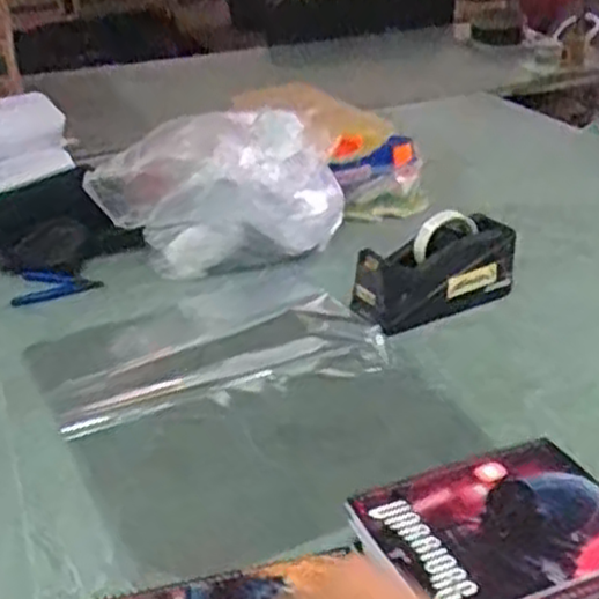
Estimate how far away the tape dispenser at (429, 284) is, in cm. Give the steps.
Edges: (351, 296), (516, 239)
Physical span ≈ 21.6 cm
Apparent span = √((516 − 351)² + (296 − 239)²) = 175 px
Focal length ≈ 860 px
Distance = focal length × physical span ÷ apparent span = 860 × 21.6 ÷ 175 = 106.1 cm
